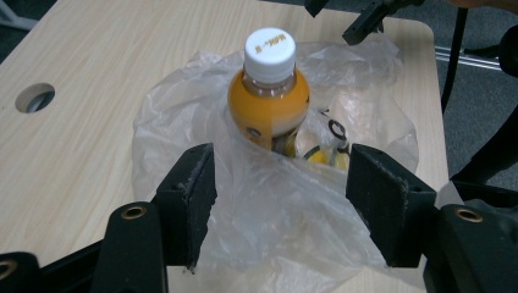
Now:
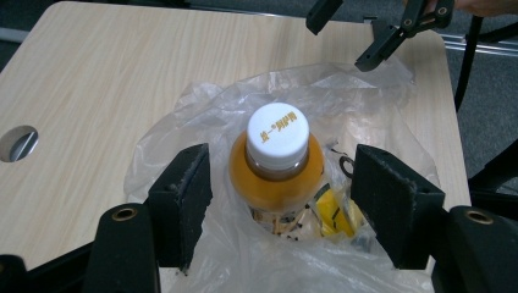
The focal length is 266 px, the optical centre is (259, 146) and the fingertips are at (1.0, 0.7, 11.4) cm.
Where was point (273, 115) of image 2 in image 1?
[266, 35]
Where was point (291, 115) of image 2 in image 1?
[281, 36]
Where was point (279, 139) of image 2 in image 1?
[270, 52]
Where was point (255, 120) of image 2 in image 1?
[252, 38]
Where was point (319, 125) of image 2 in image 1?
[313, 93]
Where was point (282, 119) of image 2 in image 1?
[274, 38]
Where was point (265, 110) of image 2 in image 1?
[260, 32]
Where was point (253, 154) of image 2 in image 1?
[249, 69]
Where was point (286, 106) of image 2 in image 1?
[278, 31]
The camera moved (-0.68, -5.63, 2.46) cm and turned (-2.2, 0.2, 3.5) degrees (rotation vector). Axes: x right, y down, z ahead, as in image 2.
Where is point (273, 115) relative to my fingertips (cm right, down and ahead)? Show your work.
In image 1: (266, 35)
Lens distortion: small
Without the rotation = (266, 35) rotated by (2.2, -0.2, -3.5) degrees = (258, 23)
Disparity in y = 23 - 115 = -92 px
Pixels from centre = 23 - 146 = -123 px
Depth = (focal length × move down - pixels from centre × move ahead) / disparity = (266 × (-5.63) - (-123) × 2.46) / (-92) = (-1497.58 - (-302.58)) / (-92) = -1195 / (-92) = 13.0 cm
Right of the camera = (x - centre x) × depth / focal length = (273 - 259) × 13.0 / 266 = 0.7 cm
Down from the camera = (y - centre y) × depth / focal length = (115 - 146) × 13.0 / 266 = -1.5 cm
Offset = (right, down, depth) - fingertips = (0.7, -1.5, 13.0) - (1.0, 0.7, 11.4) = (-0.3, -2.2, 1.6) cm
Is that point where the fingertips would close? no
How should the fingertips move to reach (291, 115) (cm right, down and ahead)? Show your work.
In image 1: (281, 36)
Lens distortion: small
Without the rotation = (281, 36) rotated by (2.2, -0.2, -3.5) degrees = (273, 23)
Disparity in y = 23 - 115 = -92 px
Pixels from centre = 23 - 146 = -123 px
Depth = (focal length × move down - pixels from centre × move ahead) / disparity = (266 × (-5.63) - (-123) × 2.46) / (-92) = (-1497.58 - (-302.58)) / (-92) = -1195 / (-92) = 13.0 cm
Right of the camera = (x - centre x) × depth / focal length = (291 - 259) × 13.0 / 266 = 1.6 cm
Down from the camera = (y - centre y) × depth / focal length = (115 - 146) × 13.0 / 266 = -1.5 cm
Offset = (right, down, depth) - fingertips = (1.6, -1.5, 13.0) - (1.0, 0.7, 11.4) = (0.6, -2.2, 1.6) cm
Is that point where the fingertips would close? no
